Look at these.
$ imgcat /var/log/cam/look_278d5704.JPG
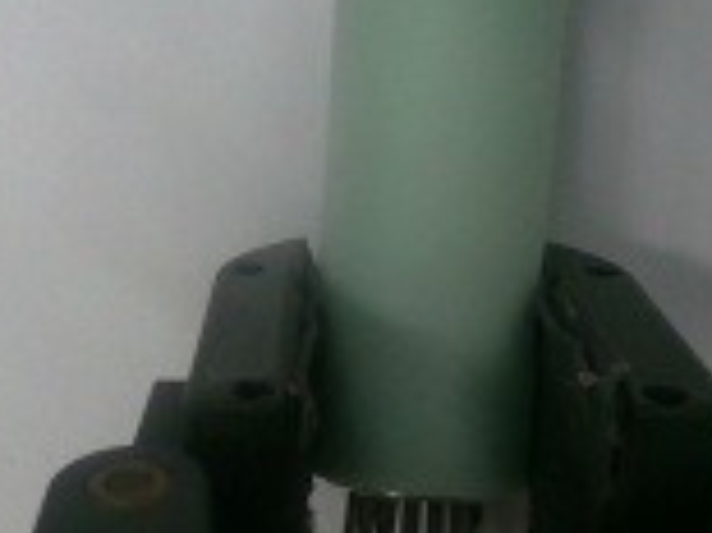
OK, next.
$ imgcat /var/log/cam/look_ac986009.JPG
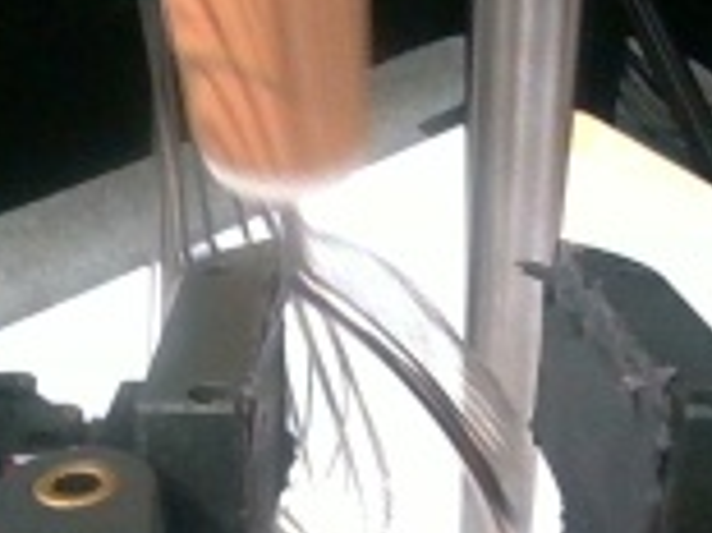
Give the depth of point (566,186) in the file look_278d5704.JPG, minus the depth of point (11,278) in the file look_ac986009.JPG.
-1.235 m
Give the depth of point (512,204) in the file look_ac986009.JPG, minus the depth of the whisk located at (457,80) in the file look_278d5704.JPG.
0.090 m
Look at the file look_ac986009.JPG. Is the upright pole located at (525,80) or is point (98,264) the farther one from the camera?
point (98,264)
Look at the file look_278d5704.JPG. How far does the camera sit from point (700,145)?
approx. 0.108 m
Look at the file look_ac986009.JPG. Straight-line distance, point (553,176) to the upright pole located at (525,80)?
approx. 0.021 m
